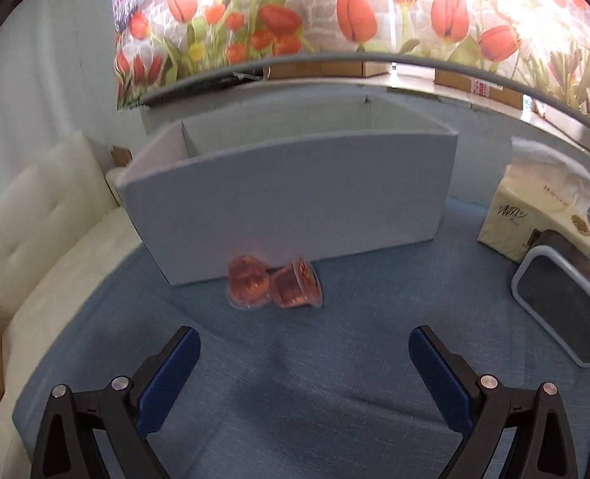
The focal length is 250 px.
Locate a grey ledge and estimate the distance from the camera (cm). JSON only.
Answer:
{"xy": [389, 59], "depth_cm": 29.3}

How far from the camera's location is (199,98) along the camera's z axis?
1.770 ft

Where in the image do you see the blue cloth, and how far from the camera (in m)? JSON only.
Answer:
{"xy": [306, 383], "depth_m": 0.154}

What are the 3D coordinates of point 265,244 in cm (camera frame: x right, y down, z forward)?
(-2.5, 0.5, 21.6)

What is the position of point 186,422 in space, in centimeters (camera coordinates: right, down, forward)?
(-7.9, 12.8, 13.3)

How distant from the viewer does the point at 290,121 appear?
0.336 metres

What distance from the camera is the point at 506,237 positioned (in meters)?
0.196

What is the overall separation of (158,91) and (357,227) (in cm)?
60.3

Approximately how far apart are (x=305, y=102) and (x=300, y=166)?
205 mm

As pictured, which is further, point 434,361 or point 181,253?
point 181,253

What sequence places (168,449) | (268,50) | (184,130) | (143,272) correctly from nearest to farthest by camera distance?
(168,449) < (143,272) < (184,130) < (268,50)

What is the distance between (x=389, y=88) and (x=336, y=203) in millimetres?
285

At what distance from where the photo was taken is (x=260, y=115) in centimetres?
32.5

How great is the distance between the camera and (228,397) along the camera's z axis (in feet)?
0.487

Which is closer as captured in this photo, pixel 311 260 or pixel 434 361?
pixel 434 361

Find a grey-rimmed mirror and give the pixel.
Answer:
[566, 313]

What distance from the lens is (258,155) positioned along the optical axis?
0.540 feet

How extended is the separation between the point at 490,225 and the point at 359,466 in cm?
25.2

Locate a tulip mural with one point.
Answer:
(347, 12)

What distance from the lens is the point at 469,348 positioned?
0.491ft

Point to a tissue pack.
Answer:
(542, 210)

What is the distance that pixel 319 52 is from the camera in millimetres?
331

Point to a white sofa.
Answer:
[38,227]
